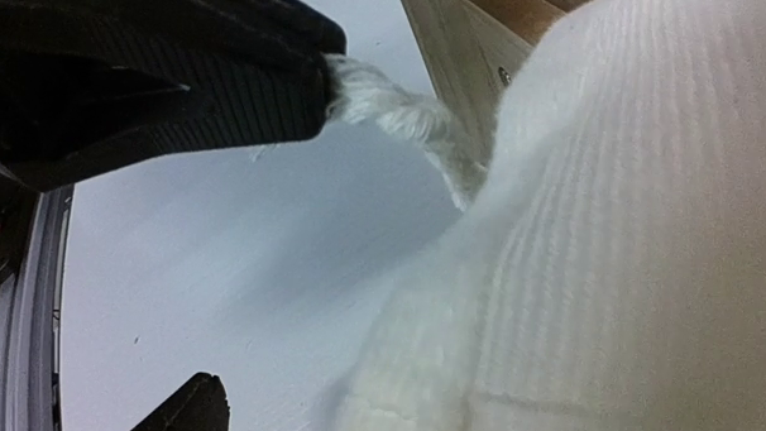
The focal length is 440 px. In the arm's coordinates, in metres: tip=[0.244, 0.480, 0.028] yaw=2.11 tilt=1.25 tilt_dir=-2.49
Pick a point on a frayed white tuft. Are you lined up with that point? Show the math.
Frayed white tuft: at (365, 95)
Going straight down, the gripper lands at: (417, 425)
Gap right in the image ~ 0.022 m, after correcting for the viewing angle (in raw pixels, the point is left of the landing spot)
Gap up in the image ~ 0.023 m
Image right, in the arm's axes = (cos(yaw), sin(yaw)) = (cos(2.11), sin(2.11)) = (-0.513, 0.858)
Image up, in the arm's axes = (-sin(yaw), cos(yaw)) = (-0.858, -0.513)
Move = gap right * image right + gap up * image up = 0.022 * (-0.513, 0.858) + 0.023 * (-0.858, -0.513) = (-0.031, 0.007) m
Goal = tip + move = (0.244, 0.480) + (-0.031, 0.007) = (0.213, 0.487) m
Length of the move = sqrt((-0.031)**2 + 0.007**2) = 0.032 m
Lined up (within 0.02 m)? 0.032 >= 0.02, so no
